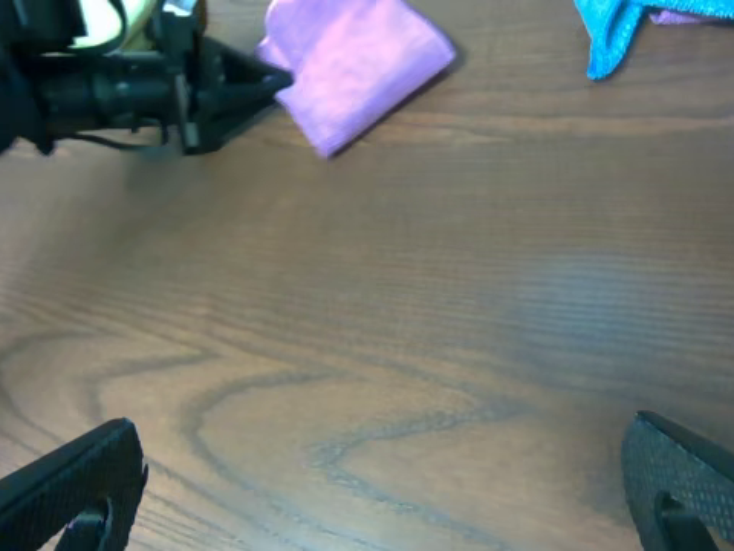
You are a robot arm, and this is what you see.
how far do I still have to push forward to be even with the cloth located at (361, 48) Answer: ~353 mm
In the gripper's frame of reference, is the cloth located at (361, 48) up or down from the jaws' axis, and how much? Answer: up by 71 mm
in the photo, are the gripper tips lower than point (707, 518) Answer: no
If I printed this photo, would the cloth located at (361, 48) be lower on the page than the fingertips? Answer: no
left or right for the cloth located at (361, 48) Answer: left
